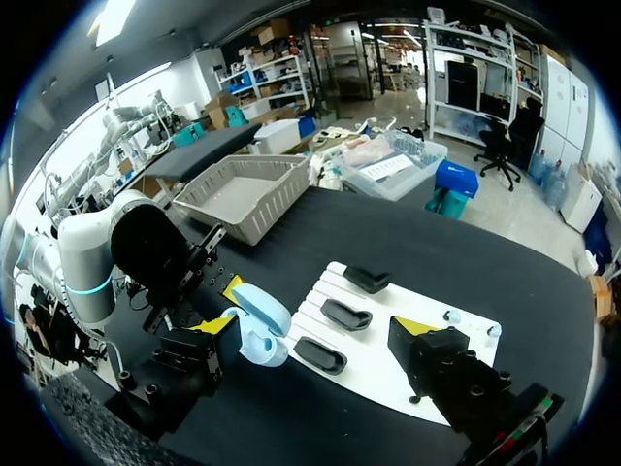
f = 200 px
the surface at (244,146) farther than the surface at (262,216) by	0.83 meters
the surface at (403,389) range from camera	0.18 meters
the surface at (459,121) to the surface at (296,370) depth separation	1.70 meters
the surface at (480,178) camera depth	1.55 meters
